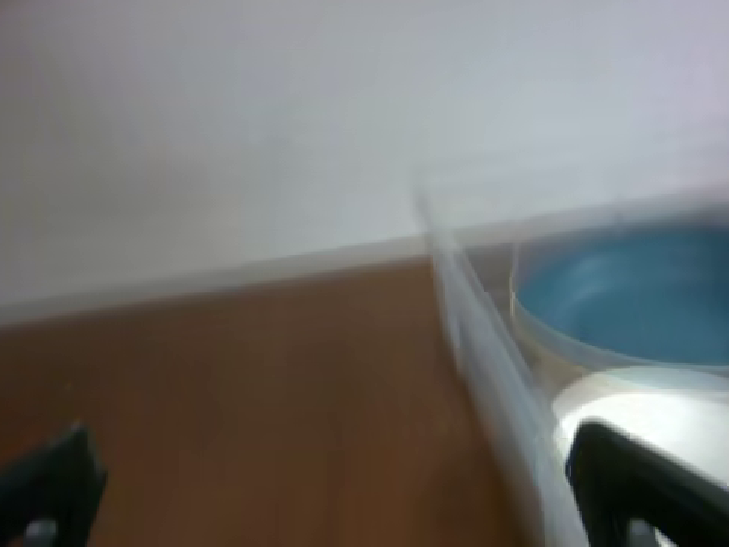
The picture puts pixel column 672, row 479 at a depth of 7 centimeters.
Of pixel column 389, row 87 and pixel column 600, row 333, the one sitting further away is pixel column 389, row 87.
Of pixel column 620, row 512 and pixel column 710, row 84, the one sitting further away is pixel column 710, row 84.
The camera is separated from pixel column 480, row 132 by 59 centimeters.
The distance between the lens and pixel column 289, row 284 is 62 centimeters.
